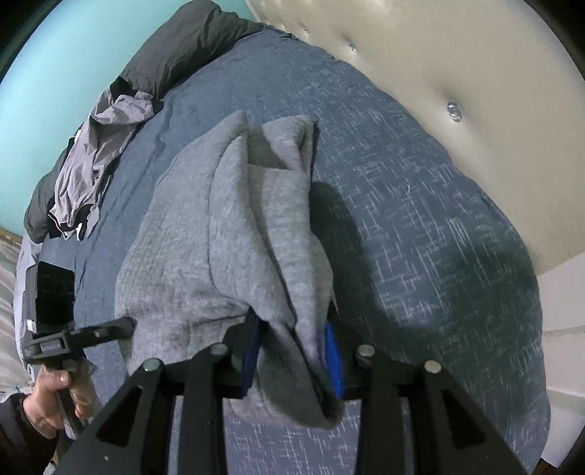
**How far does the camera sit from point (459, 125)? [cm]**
11.9

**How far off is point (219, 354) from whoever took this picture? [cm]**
6.9

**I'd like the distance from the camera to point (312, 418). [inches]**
3.4

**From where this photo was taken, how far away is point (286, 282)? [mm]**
110

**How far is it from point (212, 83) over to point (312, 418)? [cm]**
61.9

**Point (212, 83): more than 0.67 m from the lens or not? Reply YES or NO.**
NO.

